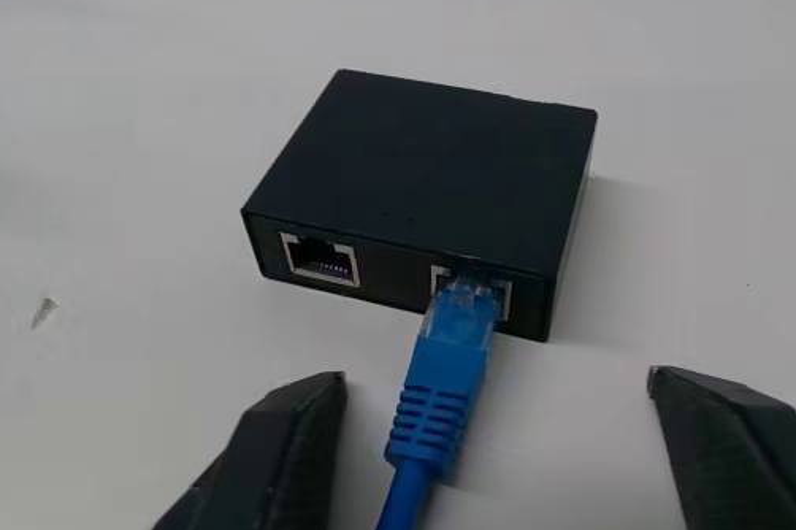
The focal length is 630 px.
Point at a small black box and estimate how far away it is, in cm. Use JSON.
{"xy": [405, 184], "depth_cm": 11.0}
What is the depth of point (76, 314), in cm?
11.8
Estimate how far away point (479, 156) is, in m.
0.114
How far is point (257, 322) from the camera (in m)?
0.116
